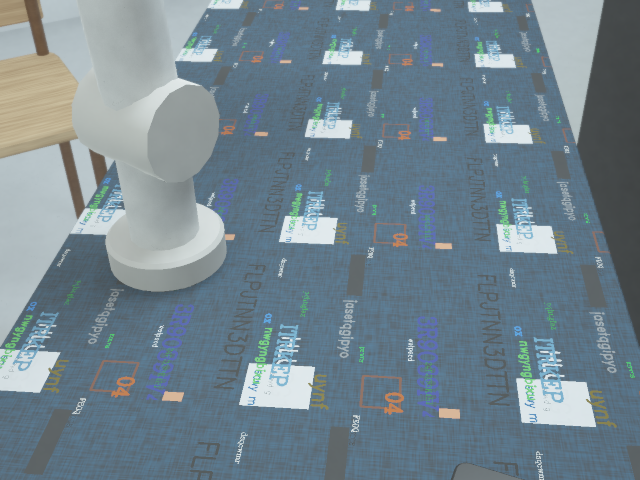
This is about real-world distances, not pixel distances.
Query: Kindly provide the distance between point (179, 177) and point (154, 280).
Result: ~11.1 cm.
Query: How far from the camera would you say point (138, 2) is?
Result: ~64.8 cm.
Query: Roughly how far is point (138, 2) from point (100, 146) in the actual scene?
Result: ~14.7 cm.
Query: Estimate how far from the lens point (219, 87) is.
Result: ~117.1 cm.
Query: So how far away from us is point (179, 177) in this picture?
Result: ~73.5 cm.
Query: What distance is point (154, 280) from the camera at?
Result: ~78.1 cm.
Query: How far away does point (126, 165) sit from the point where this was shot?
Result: ~74.0 cm.
